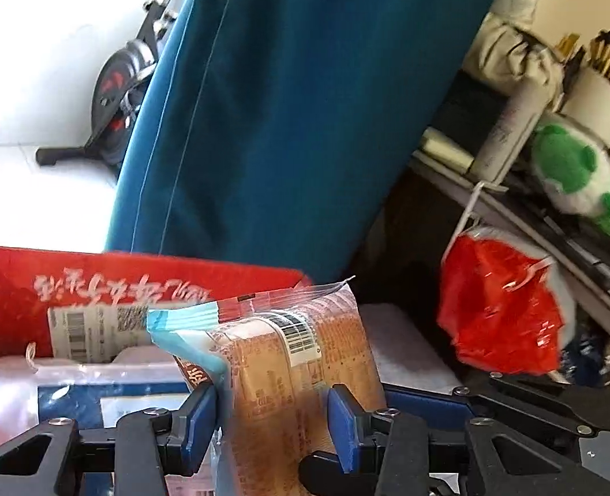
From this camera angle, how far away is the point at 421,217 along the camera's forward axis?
0.804m

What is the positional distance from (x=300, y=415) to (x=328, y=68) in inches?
13.23

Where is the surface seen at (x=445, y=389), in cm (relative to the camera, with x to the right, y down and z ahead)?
(19.0, 18.4, 53.5)

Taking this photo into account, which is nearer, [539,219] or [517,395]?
[517,395]

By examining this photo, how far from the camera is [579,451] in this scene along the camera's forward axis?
0.439 ft

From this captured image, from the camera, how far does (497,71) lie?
0.508 meters

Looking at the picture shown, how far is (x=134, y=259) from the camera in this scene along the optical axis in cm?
28.6

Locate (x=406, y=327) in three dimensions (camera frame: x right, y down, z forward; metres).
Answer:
(0.153, 0.116, 0.629)

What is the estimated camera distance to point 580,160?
18.31 inches

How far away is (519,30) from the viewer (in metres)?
0.529

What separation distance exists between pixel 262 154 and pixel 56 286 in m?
0.240

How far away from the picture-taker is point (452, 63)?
0.397 meters

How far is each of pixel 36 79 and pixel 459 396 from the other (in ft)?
6.425

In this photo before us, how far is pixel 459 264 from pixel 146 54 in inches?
55.01

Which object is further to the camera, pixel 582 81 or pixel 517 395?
pixel 582 81

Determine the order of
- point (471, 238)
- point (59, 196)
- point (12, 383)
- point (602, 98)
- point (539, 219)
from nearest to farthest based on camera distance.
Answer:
point (12, 383) → point (471, 238) → point (539, 219) → point (602, 98) → point (59, 196)

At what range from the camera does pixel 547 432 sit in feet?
0.511
